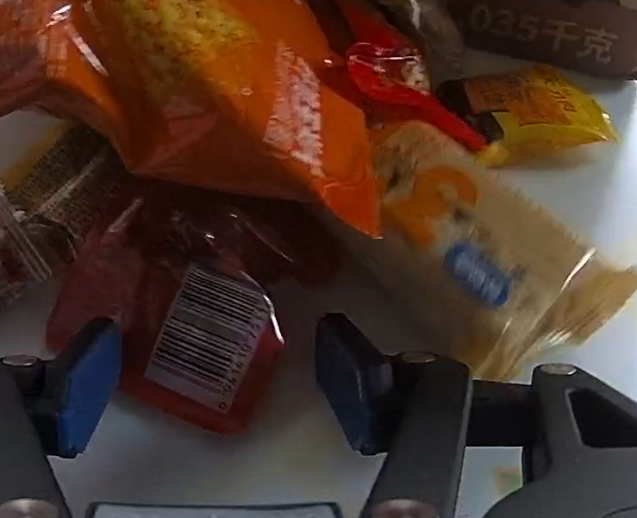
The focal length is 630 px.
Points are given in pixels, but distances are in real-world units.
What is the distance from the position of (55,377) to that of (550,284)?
0.11m

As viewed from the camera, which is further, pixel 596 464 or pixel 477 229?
pixel 477 229

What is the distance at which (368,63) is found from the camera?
0.577ft

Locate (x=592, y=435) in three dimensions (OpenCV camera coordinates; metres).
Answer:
(0.039, 0.026, 0.084)

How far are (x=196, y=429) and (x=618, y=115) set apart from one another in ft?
0.61

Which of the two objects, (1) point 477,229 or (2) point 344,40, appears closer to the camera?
(1) point 477,229

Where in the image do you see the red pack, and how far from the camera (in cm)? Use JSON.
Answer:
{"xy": [198, 325], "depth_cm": 13.6}

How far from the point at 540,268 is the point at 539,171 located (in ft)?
0.24

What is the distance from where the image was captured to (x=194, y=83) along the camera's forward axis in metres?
0.13

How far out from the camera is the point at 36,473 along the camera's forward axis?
0.07 meters

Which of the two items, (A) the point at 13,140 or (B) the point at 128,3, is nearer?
(B) the point at 128,3

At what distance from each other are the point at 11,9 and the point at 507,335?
134 millimetres

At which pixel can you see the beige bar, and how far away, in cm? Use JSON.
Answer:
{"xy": [470, 252], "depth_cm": 15.2}

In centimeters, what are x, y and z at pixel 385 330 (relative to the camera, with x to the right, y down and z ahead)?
(1.8, 1.9, 17.4)

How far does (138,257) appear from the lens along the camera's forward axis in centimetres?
13.9

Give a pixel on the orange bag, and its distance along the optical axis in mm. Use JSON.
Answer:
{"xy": [151, 62], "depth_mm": 130}

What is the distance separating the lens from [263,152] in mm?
131

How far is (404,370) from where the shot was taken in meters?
0.10

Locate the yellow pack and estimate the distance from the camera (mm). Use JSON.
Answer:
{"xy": [539, 114], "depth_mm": 207}

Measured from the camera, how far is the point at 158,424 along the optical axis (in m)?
0.16

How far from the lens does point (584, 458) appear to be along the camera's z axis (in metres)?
0.07
